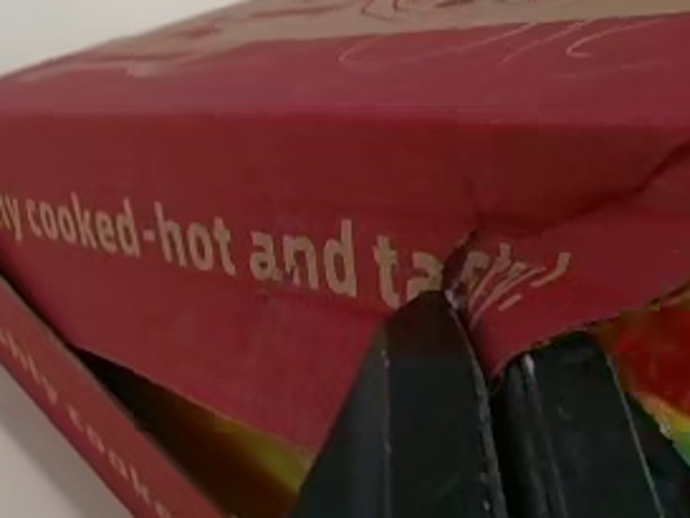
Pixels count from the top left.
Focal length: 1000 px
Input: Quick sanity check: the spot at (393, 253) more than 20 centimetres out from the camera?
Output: no
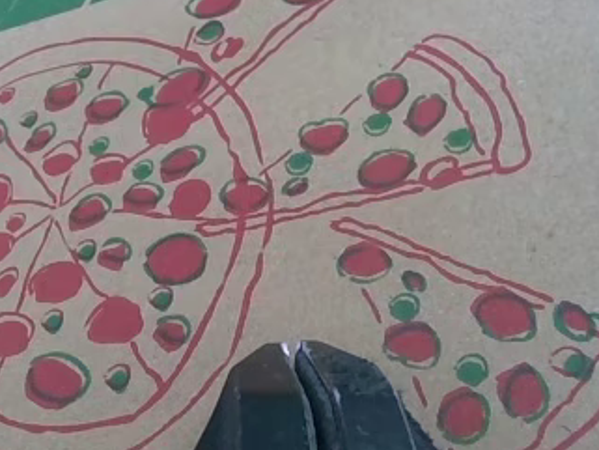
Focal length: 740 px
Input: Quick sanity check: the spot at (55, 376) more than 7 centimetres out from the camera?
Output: yes
